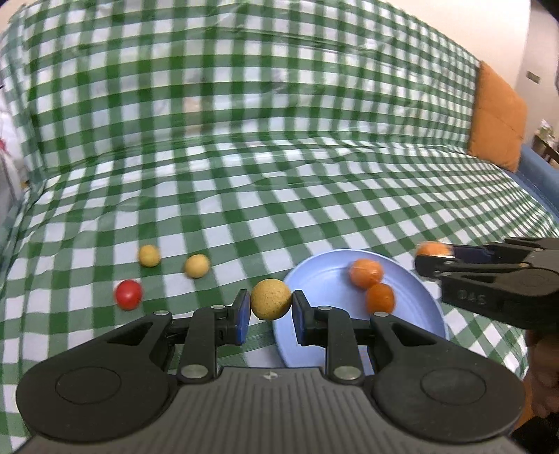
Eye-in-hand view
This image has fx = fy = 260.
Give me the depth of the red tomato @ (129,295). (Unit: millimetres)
231 mm
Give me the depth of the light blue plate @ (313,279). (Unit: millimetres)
294 mm
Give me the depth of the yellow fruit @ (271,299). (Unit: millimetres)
143 mm
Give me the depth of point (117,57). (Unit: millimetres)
325 mm
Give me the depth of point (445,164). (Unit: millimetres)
648 mm
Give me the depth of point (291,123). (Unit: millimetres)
553 mm
